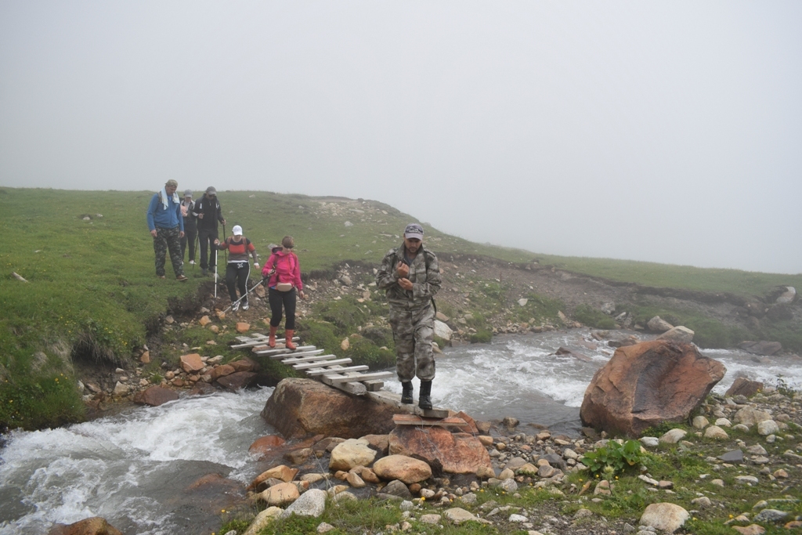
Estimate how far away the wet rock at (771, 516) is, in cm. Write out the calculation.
Edge pixels: (755, 515), (788, 515)
Actual size ≈ 35.0 cm
Size in pixels = 788 - 755 = 33 px
Focal length ≈ 500 px
Depth = focal length * actual size / size in pixels = 500 * 35.0 / 33 = 530.3 cm
